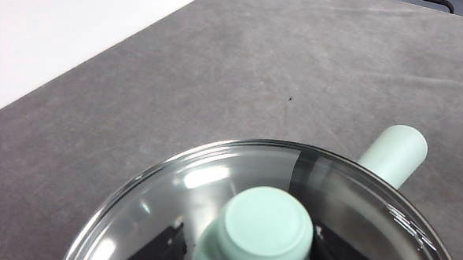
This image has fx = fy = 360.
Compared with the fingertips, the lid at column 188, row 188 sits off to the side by 1.3 inches left.
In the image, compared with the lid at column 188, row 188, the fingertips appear lower.
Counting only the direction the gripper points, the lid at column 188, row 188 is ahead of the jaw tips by 2.7 inches.
